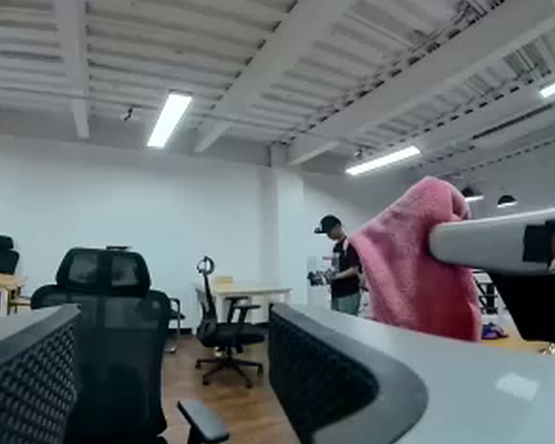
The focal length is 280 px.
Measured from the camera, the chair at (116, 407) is 84.1 centimetres away.
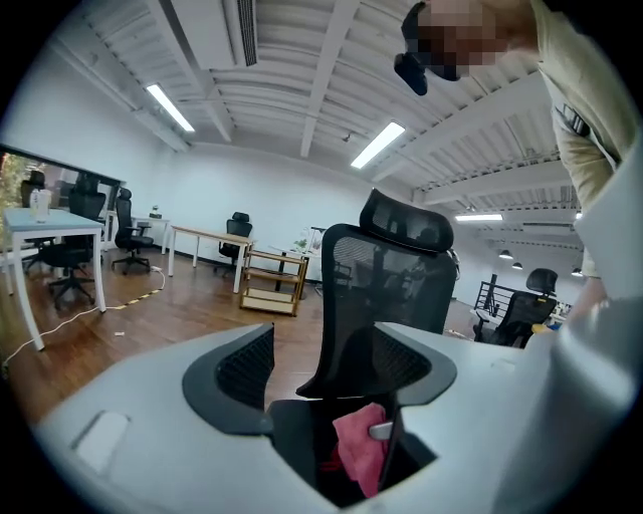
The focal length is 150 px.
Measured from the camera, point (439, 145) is 154.4 centimetres away.
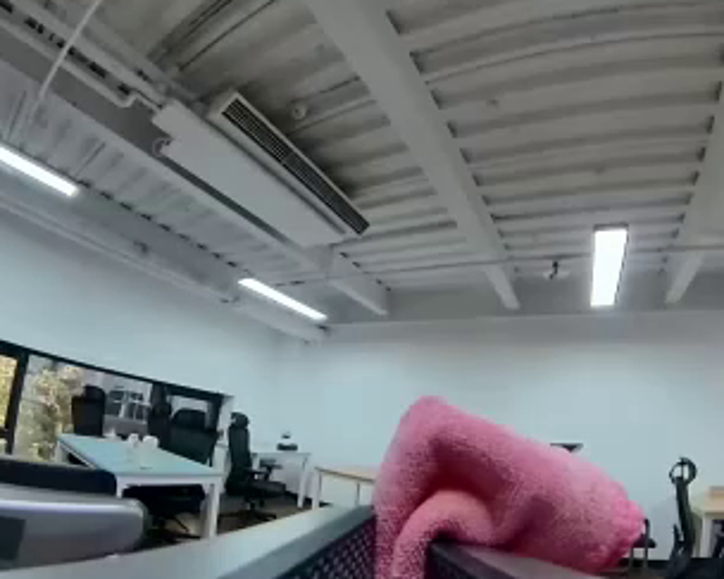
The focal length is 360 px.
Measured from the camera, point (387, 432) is 413.0 centimetres away.
